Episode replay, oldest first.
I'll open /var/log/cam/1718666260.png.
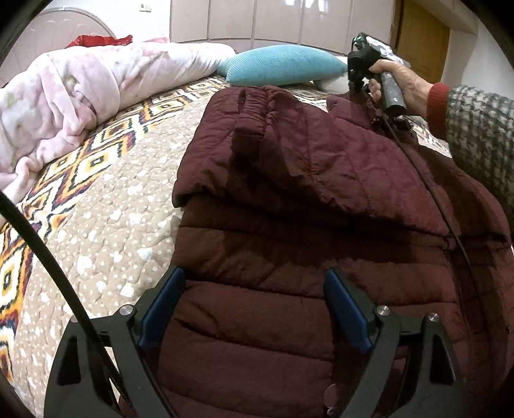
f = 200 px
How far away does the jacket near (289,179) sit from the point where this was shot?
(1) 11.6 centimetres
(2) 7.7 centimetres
(1) 11.6 centimetres
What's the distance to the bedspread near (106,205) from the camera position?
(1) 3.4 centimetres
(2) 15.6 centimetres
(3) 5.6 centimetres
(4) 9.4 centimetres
(2) 15.6 centimetres
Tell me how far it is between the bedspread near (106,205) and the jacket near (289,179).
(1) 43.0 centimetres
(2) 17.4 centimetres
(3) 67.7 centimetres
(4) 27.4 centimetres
(2) 17.4 centimetres
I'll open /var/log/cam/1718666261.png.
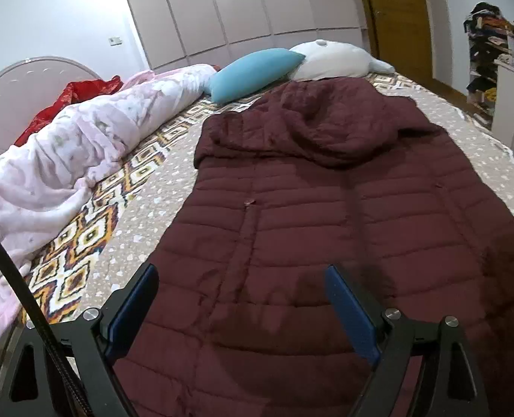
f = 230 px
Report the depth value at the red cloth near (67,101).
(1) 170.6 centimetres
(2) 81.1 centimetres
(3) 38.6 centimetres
(2) 81.1 centimetres
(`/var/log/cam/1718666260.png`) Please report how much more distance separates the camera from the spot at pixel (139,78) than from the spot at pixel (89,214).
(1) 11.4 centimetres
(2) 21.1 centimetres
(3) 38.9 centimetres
(2) 21.1 centimetres
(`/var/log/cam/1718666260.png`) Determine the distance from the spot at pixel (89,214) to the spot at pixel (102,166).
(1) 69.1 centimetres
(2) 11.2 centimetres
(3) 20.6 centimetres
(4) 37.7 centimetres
(2) 11.2 centimetres
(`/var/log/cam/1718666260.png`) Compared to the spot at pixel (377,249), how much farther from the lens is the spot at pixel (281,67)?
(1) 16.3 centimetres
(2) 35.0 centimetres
(2) 35.0 centimetres
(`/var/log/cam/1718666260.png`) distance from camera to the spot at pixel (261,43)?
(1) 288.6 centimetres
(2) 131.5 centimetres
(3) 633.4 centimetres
(2) 131.5 centimetres
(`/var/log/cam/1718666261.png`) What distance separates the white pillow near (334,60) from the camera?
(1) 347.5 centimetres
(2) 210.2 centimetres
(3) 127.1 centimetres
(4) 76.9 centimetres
(4) 76.9 centimetres
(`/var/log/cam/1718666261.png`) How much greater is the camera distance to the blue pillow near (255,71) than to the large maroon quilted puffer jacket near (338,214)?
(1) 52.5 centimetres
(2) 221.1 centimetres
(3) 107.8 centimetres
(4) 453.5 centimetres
(1) 52.5 centimetres
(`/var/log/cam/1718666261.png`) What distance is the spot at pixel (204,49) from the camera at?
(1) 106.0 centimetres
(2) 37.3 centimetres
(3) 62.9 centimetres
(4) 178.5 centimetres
(4) 178.5 centimetres
